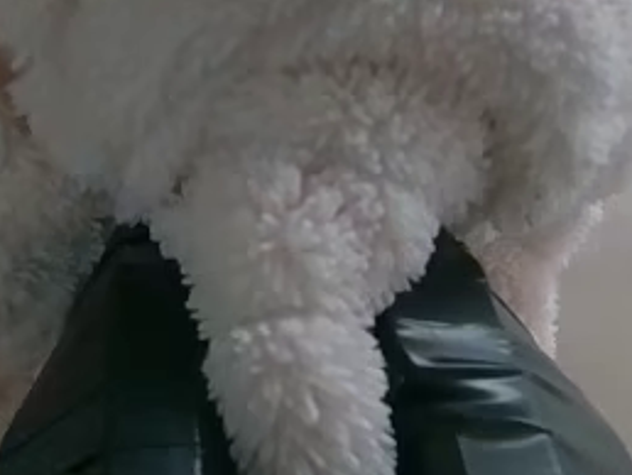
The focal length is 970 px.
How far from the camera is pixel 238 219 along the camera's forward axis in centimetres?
6.4

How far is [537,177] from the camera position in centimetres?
7.7

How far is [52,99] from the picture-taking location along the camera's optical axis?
0.240ft

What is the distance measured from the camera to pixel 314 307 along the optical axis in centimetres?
6.2

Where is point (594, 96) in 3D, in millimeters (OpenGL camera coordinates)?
(20, 11, -74)

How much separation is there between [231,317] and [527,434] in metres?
0.019

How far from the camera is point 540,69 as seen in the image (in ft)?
0.233

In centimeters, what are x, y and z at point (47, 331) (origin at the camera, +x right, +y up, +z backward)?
(-2.4, -0.9, -8.7)

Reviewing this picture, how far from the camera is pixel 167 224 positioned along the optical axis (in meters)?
0.070

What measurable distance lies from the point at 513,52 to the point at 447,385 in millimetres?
24

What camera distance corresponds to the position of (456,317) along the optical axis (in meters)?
0.068

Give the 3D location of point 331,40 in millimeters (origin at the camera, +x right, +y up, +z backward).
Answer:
(1, 14, -66)

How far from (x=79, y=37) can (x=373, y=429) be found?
3.5 cm

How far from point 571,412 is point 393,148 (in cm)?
2.1

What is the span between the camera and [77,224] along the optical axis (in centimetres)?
7.9

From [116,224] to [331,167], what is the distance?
0.021 meters

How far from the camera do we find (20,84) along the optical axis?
7.4cm
